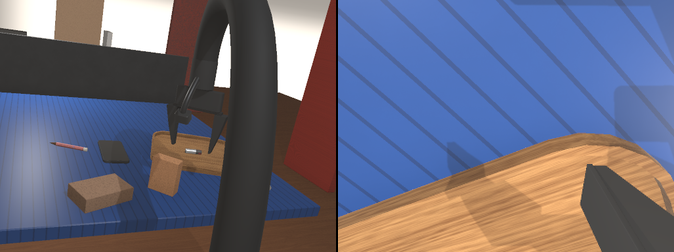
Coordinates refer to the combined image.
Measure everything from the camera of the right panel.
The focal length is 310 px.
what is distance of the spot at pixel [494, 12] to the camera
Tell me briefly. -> Its depth is about 156 millimetres.
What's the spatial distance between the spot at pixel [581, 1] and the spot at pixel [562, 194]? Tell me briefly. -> ~119 millimetres
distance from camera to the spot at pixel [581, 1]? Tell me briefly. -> 157 millimetres.
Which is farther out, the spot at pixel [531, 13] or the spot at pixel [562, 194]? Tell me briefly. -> The spot at pixel [562, 194] is more distant.
